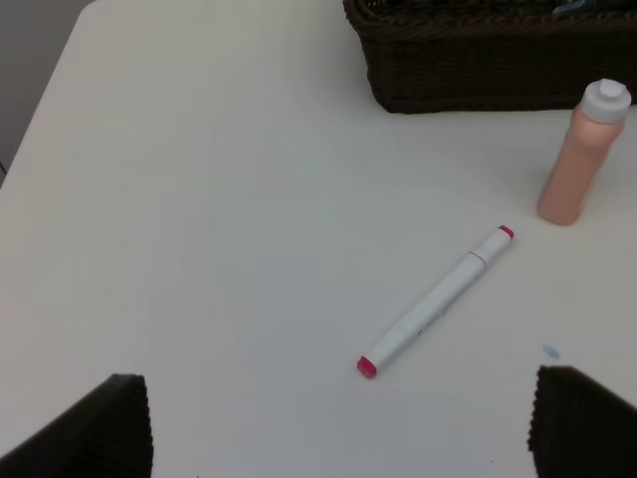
Width across the pink bottle located at (582,153), please. I need it in centimetres. Roughly is fine. Just the number.
3

